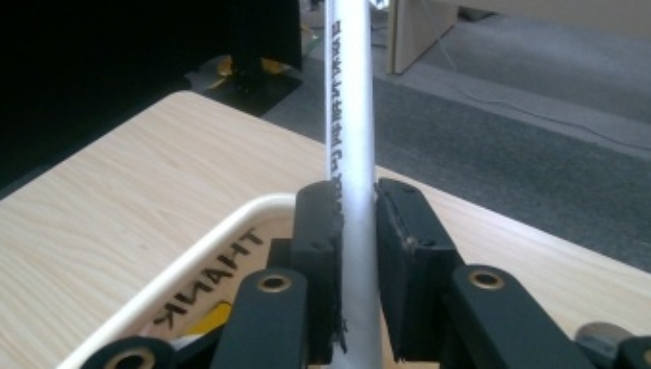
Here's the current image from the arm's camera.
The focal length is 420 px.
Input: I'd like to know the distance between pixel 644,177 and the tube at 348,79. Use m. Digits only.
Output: 1.46
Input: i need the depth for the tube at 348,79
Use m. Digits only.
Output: 0.11
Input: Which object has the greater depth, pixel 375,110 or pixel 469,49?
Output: pixel 469,49
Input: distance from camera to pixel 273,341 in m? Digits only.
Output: 0.06
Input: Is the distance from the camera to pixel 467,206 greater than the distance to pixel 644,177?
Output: No.
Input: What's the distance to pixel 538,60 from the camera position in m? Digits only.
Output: 1.71
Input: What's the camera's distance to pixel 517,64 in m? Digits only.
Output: 1.69
